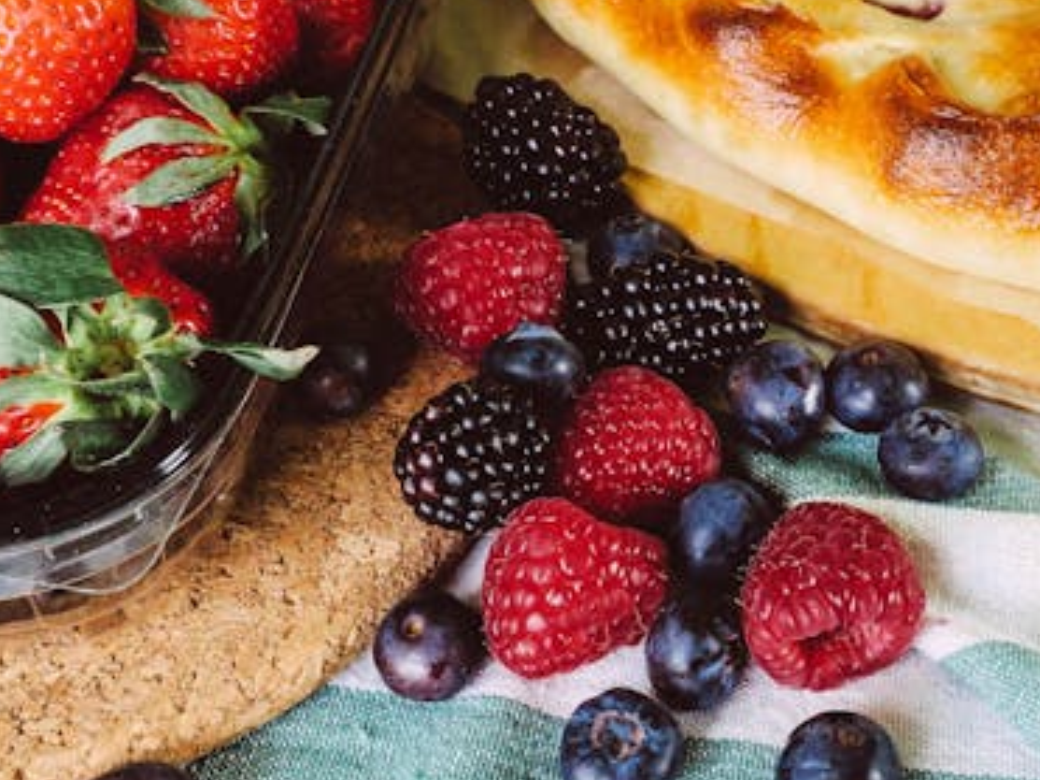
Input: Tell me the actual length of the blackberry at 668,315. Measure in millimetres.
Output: Estimated 26mm.
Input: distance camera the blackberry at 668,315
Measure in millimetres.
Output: 357mm, roughly.
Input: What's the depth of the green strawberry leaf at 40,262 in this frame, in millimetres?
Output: That's 301mm.
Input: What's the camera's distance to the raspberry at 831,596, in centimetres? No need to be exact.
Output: I'd estimate 32cm.
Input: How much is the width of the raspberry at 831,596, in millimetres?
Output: That'd be about 21mm.
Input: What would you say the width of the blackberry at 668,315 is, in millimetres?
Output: Somewhere near 16mm.
